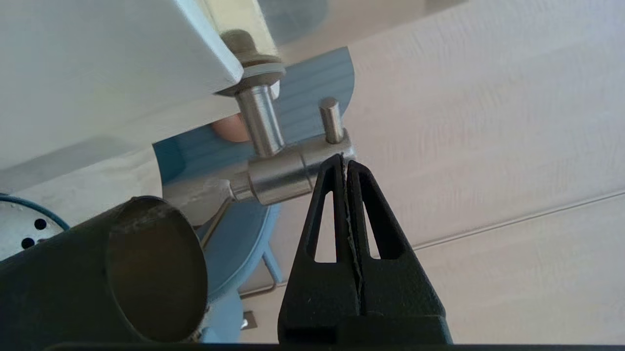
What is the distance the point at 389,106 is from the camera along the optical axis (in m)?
1.094

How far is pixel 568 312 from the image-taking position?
4.194 ft

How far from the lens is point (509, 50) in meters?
1.012

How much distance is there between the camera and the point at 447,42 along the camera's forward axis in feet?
3.351

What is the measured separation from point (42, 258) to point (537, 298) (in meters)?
1.595

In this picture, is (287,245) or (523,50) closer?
(523,50)

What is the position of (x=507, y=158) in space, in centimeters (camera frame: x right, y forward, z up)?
(69.1, 111.6, 8.0)

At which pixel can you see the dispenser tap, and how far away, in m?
(288, 173), 0.150 m

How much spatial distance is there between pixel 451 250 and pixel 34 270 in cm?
130.8

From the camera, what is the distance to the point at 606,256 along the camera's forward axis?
119.5cm

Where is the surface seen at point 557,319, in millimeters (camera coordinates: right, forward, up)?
(1012, 1292, -570)

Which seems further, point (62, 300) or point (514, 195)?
point (514, 195)

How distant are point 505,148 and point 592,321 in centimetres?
84.7

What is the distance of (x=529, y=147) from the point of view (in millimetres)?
1100

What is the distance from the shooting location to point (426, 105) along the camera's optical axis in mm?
1085

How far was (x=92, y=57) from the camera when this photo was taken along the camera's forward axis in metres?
0.104

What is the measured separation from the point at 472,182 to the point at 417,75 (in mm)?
439
